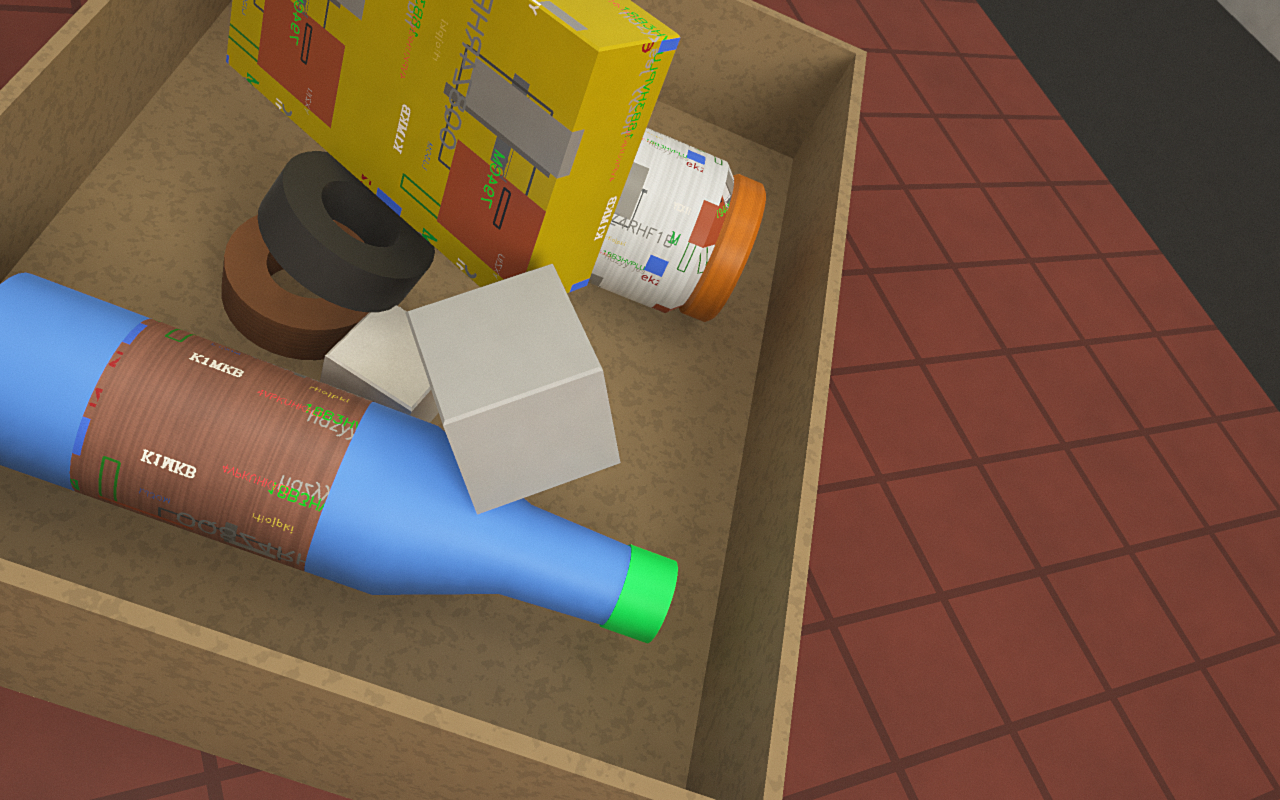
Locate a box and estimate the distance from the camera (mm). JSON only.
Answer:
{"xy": [470, 113], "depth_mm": 367}

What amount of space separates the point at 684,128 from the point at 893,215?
0.13m

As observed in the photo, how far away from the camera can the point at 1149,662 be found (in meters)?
0.50

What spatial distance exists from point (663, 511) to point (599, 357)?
0.08 m

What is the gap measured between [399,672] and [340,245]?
14.7cm

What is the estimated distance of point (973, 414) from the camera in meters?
0.56

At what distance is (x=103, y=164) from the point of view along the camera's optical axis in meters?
0.46

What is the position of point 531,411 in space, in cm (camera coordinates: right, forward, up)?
(-3.2, 33.7, -0.3)

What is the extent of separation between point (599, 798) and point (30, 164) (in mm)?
294

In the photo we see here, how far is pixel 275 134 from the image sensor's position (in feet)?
1.65

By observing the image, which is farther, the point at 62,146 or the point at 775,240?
the point at 775,240

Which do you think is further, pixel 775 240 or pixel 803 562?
pixel 775 240

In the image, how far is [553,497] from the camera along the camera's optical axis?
0.44 m

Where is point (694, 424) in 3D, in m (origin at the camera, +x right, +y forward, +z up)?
(0.023, 0.487, -0.010)

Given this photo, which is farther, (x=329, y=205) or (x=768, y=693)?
(x=329, y=205)

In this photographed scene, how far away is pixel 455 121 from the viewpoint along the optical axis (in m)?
0.37

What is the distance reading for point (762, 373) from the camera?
1.660 feet

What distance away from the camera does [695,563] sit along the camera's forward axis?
0.45 m
